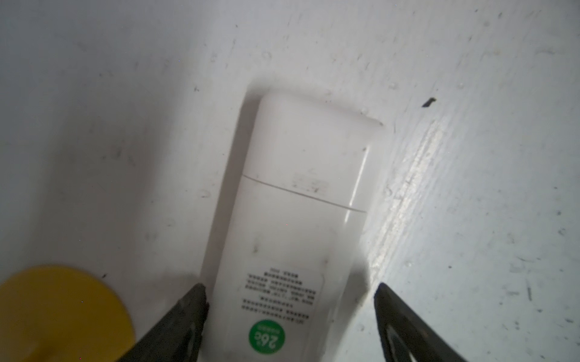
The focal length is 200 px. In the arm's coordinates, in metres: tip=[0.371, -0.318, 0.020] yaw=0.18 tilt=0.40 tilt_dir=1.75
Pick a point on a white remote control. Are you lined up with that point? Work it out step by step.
White remote control: at (298, 201)
Going straight down, the gripper lands at: (287, 294)
Offset right in the picture ≈ 0.004 m
Offset up in the picture ≈ 0.043 m
Picture right, in the arm's axes = (cos(yaw), sin(yaw)) = (cos(0.18), sin(0.18)) = (0.984, 0.179)
Picture up, in the arm's axes = (-sin(yaw), cos(yaw)) = (-0.179, 0.984)
Move = offset right × picture right + offset up × picture up = 0.004 × (0.984, 0.179) + 0.043 × (-0.179, 0.984) = (-0.004, 0.043) m
New position = tip + move = (0.371, -0.318) + (-0.004, 0.043) = (0.367, -0.275) m
Distance to move = √((-0.004)² + 0.043²) = 0.043 m
Lined up (within 0.02 m)? 0.043 ≥ 0.02, so no
